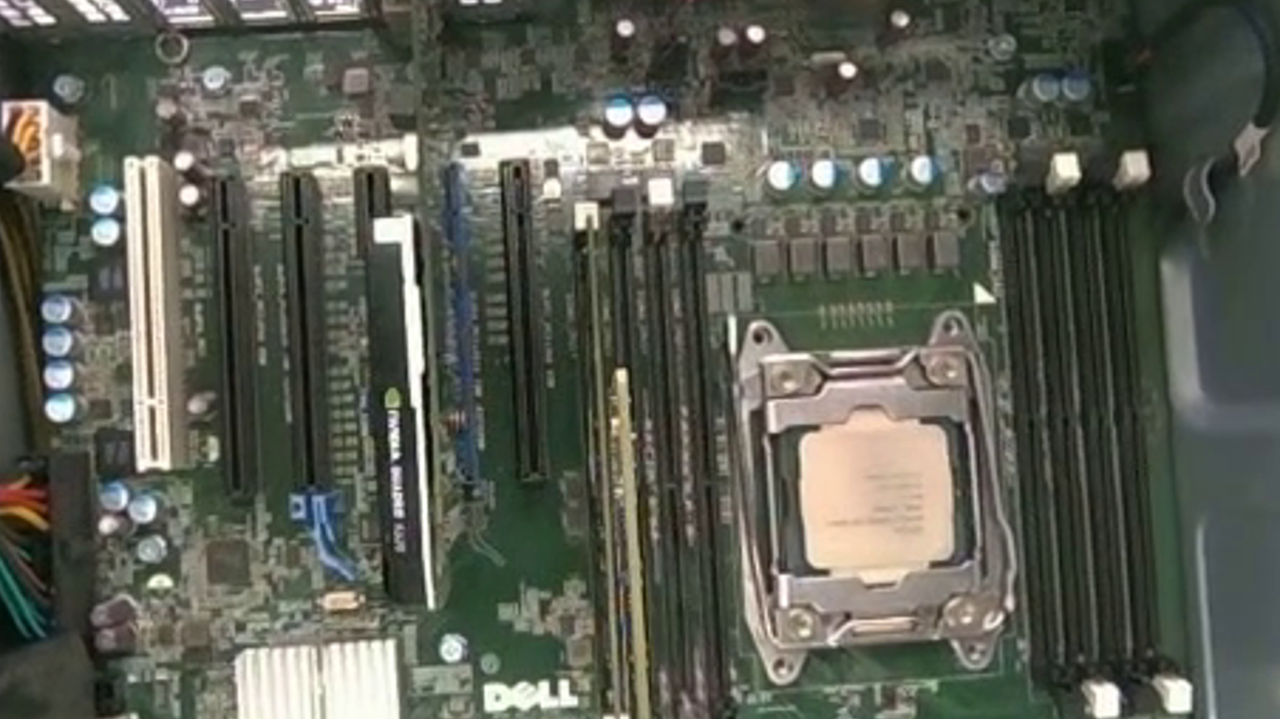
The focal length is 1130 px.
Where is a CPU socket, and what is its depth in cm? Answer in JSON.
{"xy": [865, 493], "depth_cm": 31.5}
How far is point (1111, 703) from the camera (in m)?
0.304
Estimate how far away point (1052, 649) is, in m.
0.319
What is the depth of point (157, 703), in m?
0.311
